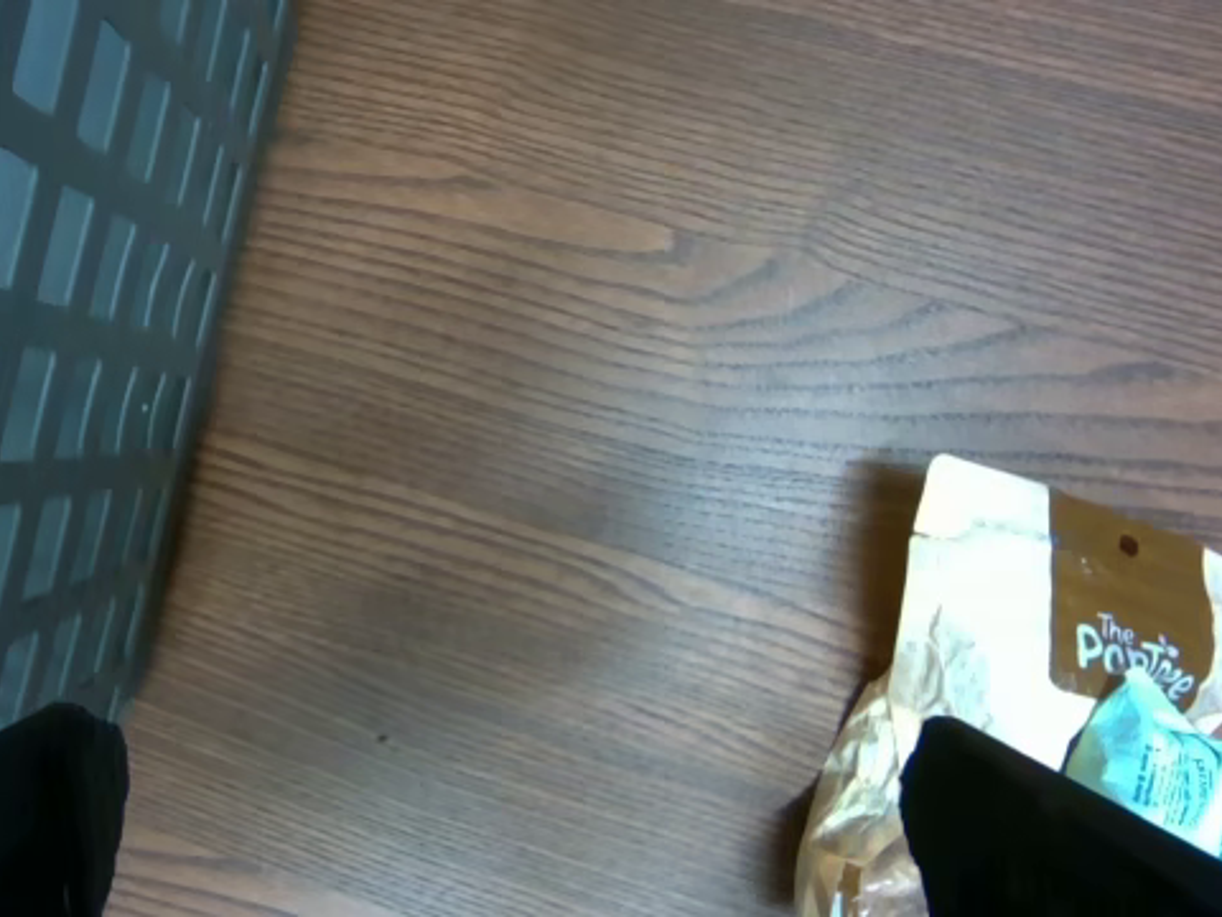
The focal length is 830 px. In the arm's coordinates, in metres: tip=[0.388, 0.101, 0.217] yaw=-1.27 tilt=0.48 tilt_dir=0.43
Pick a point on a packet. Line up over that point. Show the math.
Packet: at (1177, 775)
Where the gripper would land: (540, 559)
Offset right in the image ≈ 0.186 m
Offset up in the image ≈ -0.054 m
Image right, in the arm's axes = (cos(yaw), sin(yaw)) = (cos(-1.27), sin(-1.27)) = (0.296, -0.955)
Image up, in the arm's axes = (-sin(yaw), cos(yaw)) = (0.955, 0.296)
Move = offset right × image right + offset up × image up = 0.186 × (0.296, -0.955) + (-0.054) × (0.955, 0.296) = (0.003, -0.194) m
Goal = tip + move = (0.388, 0.101) + (0.003, -0.194) = (0.391, -0.093) m
Distance to move = √(0.003² + (-0.194)²) = 0.194 m
Lined up already (within 0.02 m)? 0.194 ≥ 0.02, so no
